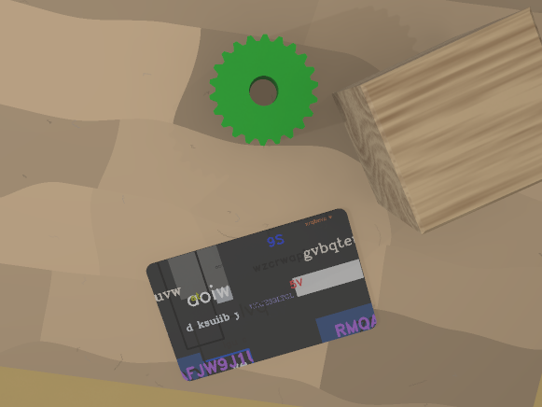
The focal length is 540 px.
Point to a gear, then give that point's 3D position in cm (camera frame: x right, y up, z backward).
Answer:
(273, 68), at (0.1, 4.8, -19.4)

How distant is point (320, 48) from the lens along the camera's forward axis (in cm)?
21.2

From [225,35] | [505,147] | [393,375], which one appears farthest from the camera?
[393,375]

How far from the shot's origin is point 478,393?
237 millimetres

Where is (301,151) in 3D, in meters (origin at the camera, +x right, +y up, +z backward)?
(0.012, 0.021, -0.218)

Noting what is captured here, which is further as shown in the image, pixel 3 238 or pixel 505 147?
pixel 3 238

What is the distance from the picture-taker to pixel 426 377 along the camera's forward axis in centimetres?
23.5

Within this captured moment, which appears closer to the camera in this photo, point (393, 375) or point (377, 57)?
point (377, 57)

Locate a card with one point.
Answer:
(262, 295)

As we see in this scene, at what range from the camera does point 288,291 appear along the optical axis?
226 mm

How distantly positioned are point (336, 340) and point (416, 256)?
0.161 ft

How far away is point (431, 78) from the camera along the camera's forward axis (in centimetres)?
15.4

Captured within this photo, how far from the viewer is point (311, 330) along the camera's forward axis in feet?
0.751

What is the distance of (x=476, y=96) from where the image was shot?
15.5cm

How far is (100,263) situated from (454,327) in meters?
0.152

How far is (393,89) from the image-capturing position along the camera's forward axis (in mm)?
154

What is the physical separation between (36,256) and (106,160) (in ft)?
0.163

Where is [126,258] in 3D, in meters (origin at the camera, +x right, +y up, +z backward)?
(-0.060, -0.022, -0.223)

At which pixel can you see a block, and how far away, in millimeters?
(459,123), 156 millimeters

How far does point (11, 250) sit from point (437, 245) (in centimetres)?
17.5
